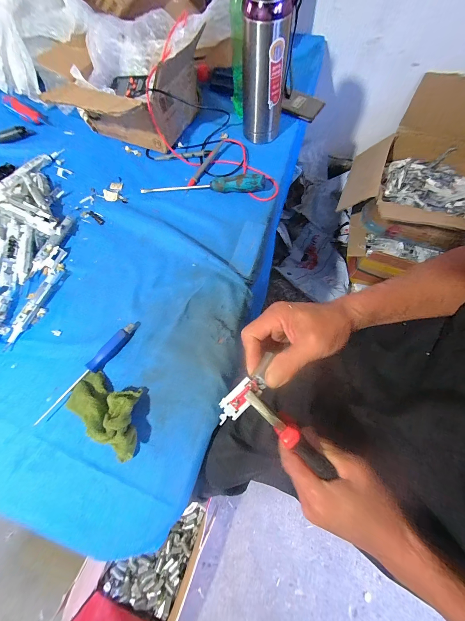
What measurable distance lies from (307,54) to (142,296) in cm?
78.7

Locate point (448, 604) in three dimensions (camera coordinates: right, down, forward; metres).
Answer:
(0.186, 0.253, 0.209)

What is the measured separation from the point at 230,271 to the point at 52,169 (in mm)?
471

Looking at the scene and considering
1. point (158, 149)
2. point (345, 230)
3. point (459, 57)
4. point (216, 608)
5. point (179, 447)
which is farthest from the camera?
point (345, 230)

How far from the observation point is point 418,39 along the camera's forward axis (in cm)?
61.0

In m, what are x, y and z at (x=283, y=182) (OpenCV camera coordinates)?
(0.168, -0.423, 0.803)

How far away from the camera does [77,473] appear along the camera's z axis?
1.097 ft

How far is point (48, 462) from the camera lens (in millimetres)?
341

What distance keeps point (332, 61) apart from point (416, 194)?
47.4cm

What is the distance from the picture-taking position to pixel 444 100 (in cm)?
69.3

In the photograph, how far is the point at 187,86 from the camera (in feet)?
1.61

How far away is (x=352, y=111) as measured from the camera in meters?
0.79

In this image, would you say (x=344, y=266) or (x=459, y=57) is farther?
(x=344, y=266)

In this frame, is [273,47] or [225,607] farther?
[225,607]

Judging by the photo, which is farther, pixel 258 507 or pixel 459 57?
pixel 258 507

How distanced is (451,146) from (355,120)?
0.31 m

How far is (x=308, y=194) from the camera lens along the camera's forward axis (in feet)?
3.15

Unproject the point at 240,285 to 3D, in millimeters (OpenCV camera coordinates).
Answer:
(14, -43, 415)

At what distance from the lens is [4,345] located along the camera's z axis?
40.2cm

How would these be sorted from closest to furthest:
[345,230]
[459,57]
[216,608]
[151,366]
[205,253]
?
1. [151,366]
2. [205,253]
3. [459,57]
4. [216,608]
5. [345,230]

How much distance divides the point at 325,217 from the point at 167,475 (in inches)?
40.77

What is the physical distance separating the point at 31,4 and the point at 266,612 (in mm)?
1605

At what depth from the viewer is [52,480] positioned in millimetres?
332
